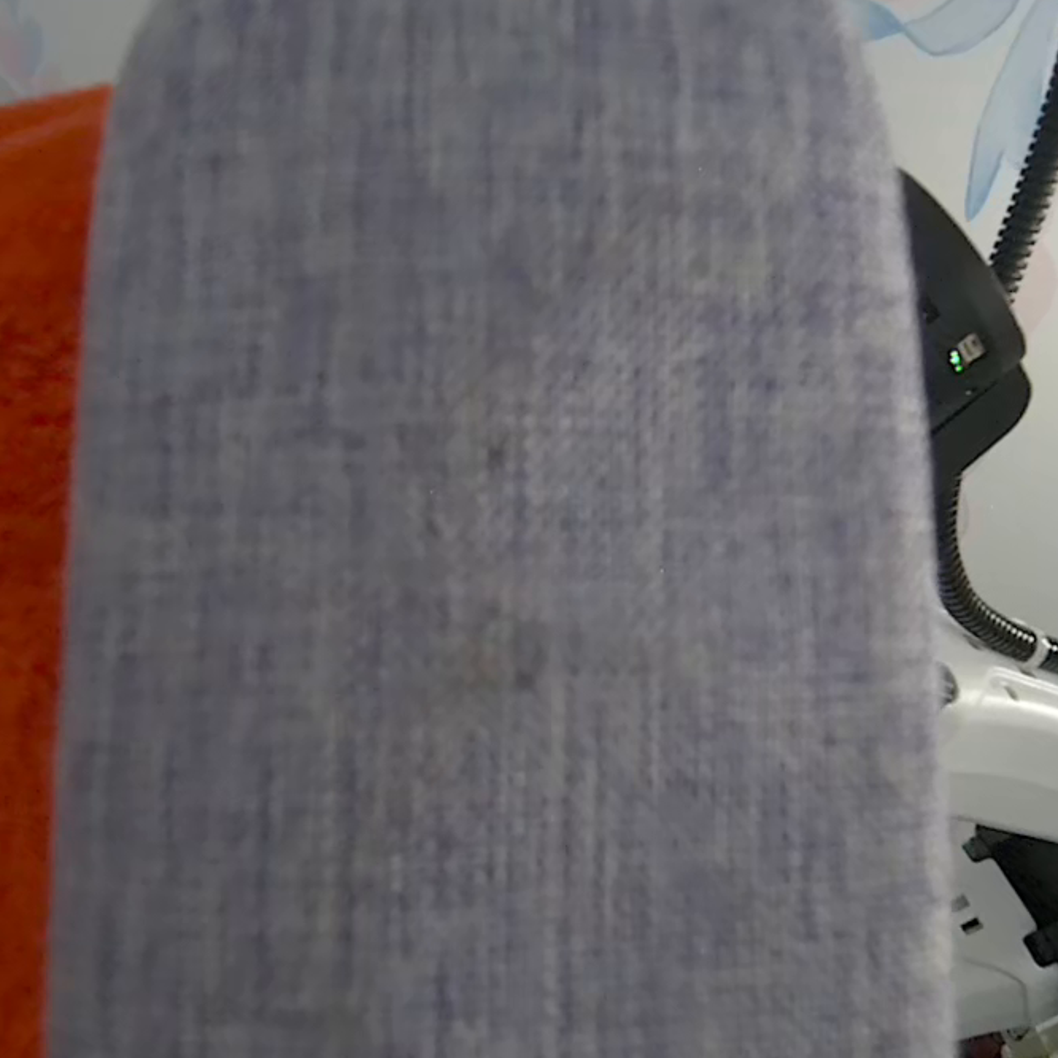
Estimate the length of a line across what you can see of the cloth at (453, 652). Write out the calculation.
Physical size ~ 5.6 cm
Endpoints: (67, 652), (930, 654)
Apparent size = sqrt((930 - 67)**2 + (654 - 652)**2) = 863 px
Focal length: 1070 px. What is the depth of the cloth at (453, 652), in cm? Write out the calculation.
Depth = focal length * physical size / apparent size = 1070 * 5.6 / 863 = 6.9 cm
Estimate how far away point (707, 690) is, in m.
0.07
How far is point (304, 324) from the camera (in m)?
0.07
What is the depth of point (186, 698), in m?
0.07
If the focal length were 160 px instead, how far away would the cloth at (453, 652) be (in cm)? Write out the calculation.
Depth = focal length * physical size / apparent size = 160 * 5.6 / 863 = 1.0 cm
